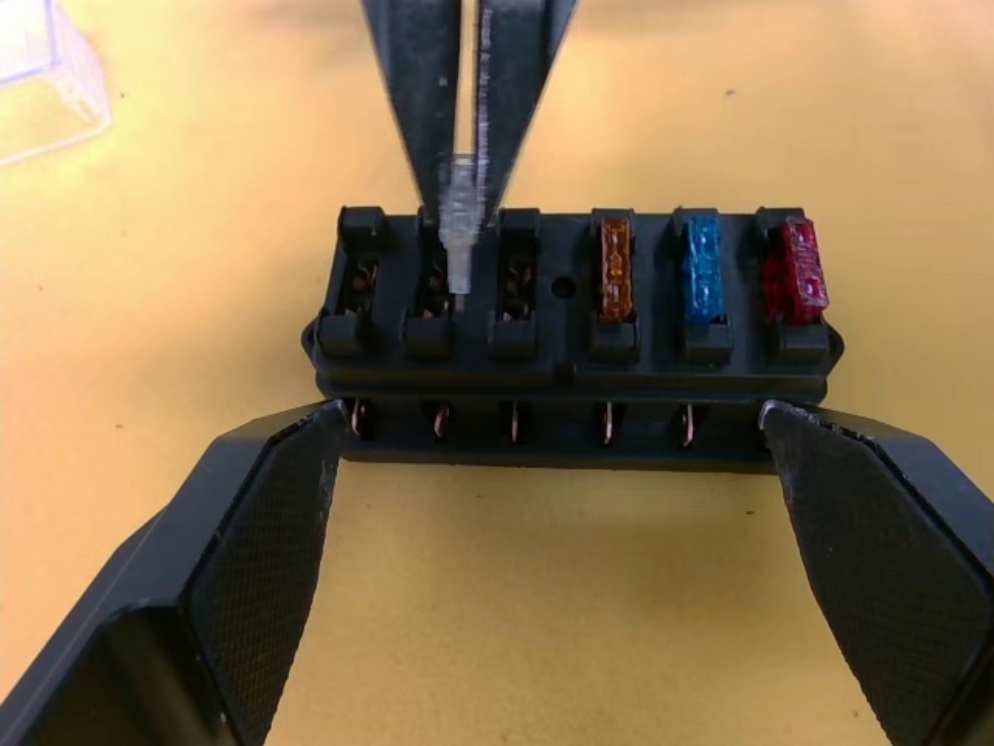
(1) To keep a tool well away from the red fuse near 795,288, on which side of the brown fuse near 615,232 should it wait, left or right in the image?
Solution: left
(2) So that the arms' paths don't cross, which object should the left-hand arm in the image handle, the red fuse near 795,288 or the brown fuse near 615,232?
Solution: the brown fuse
